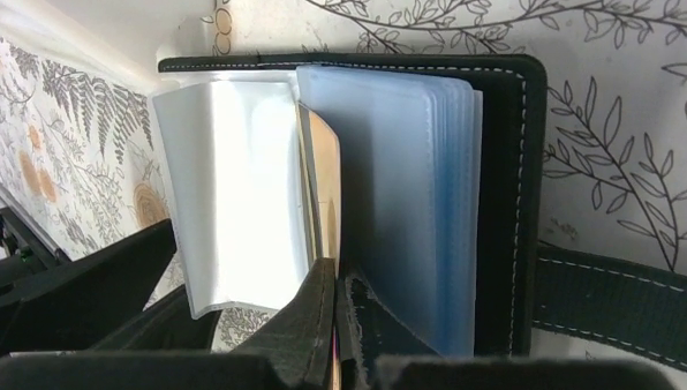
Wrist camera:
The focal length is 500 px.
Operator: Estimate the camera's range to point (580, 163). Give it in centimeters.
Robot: about 11.1 cm
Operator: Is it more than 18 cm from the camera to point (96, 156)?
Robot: yes
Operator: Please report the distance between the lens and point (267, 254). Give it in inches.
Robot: about 7.3 in
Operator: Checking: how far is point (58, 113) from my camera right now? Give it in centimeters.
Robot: about 32.4 cm
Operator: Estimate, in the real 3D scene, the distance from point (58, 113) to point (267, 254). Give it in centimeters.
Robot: about 22.4 cm
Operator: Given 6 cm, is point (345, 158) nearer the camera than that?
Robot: no
